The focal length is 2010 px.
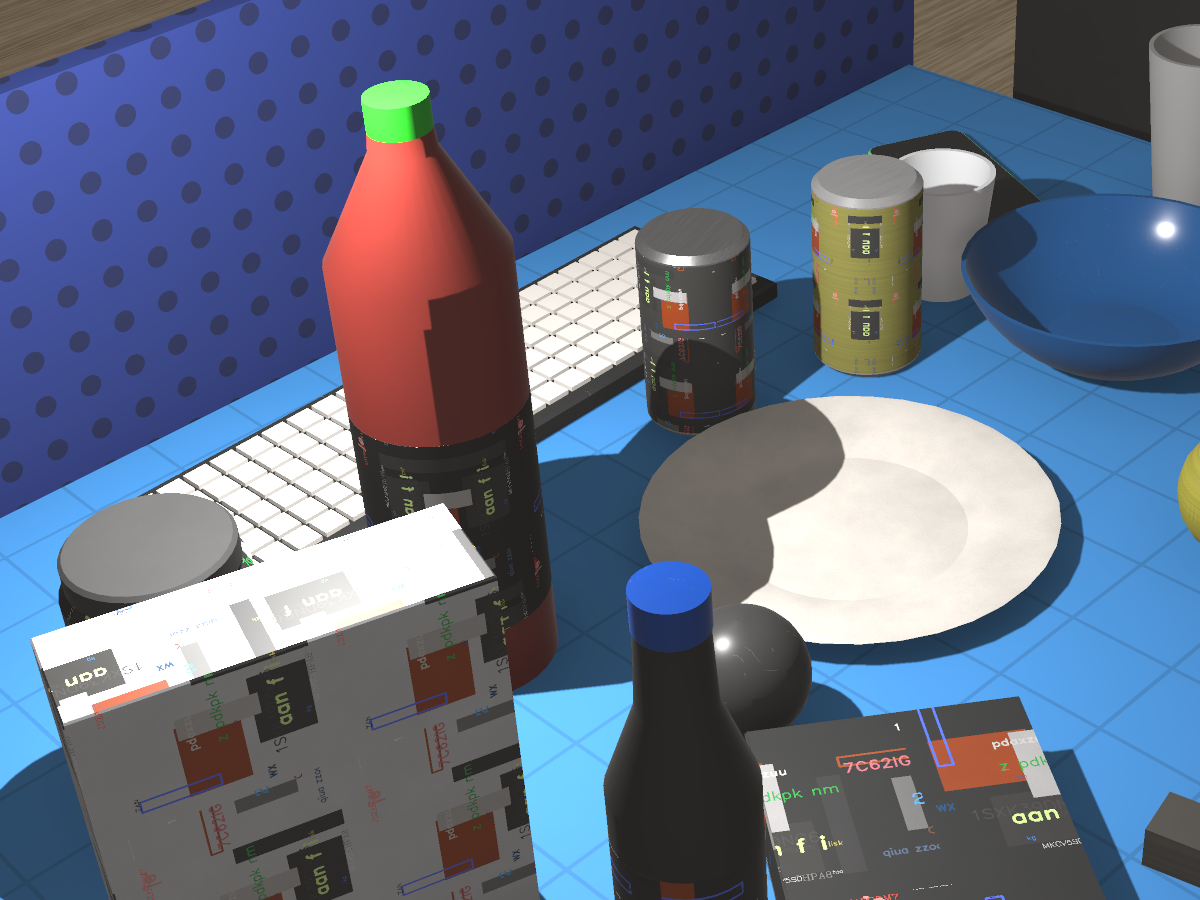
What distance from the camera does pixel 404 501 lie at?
0.95 metres

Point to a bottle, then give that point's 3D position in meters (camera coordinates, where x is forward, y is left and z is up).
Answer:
(681, 757), at (0.724, -0.029, -0.111)

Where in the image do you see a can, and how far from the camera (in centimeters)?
[696, 318], 114.4 centimeters

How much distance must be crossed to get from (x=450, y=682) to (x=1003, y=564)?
1.224 ft

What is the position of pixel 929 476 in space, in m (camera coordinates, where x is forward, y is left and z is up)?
(1.136, -0.186, -0.015)

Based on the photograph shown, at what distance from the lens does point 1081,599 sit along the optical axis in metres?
1.04

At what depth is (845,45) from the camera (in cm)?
155.6

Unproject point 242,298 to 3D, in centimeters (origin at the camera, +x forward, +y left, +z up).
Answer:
(124.8, 22.2, 9.4)

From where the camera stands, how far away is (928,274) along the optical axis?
4.230 feet

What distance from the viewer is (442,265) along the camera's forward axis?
88.4 centimetres

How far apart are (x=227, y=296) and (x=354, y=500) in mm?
184

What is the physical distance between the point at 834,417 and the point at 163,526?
17.02 inches

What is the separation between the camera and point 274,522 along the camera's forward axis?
1126 millimetres

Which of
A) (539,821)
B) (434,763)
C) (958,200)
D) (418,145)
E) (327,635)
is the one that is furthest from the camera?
(958,200)

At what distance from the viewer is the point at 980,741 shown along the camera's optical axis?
0.92 meters

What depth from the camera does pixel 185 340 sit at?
123.0cm

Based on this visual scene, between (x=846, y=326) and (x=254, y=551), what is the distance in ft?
1.24

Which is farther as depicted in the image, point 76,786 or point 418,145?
point 418,145
